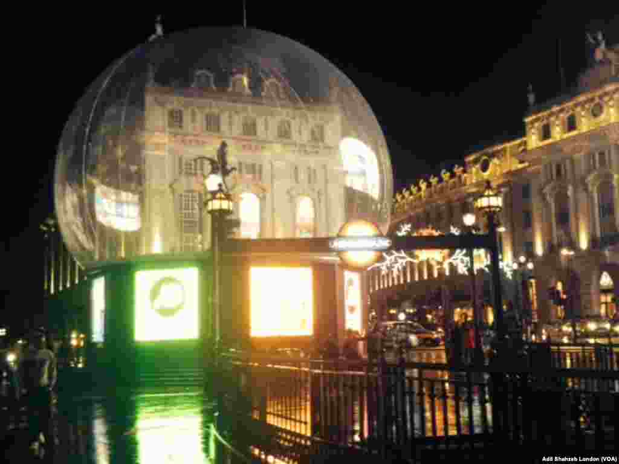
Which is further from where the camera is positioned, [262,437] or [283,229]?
[283,229]

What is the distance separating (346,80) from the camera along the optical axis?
34656mm

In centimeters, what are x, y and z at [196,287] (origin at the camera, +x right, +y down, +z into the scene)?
(-450, 221, 3012)

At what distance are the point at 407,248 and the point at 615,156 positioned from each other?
178 ft

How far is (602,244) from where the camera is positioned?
66.9 m

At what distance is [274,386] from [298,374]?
3.40 feet

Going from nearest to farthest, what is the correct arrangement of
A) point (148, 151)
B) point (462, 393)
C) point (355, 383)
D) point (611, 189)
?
1. point (355, 383)
2. point (462, 393)
3. point (148, 151)
4. point (611, 189)

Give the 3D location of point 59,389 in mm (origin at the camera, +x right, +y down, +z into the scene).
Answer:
(-8577, 5424, 25906)

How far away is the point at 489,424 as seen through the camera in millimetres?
13312

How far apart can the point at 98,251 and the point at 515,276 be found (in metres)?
57.2

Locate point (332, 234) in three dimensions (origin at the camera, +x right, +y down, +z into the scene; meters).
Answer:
(0.97, 0.09, 32.28)

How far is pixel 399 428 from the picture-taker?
360 inches

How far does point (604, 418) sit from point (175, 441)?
7.35 m

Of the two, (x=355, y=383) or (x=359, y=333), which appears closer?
(x=355, y=383)

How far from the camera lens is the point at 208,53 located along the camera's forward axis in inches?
1238

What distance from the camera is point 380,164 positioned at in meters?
34.6

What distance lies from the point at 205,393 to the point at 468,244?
874cm

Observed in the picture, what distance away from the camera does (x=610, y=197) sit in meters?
68.1

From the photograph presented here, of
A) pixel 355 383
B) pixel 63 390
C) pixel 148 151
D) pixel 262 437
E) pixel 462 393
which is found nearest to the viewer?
pixel 355 383

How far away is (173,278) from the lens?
99.1 feet

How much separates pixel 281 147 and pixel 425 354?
42.5 ft

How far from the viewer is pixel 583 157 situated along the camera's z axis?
230 feet
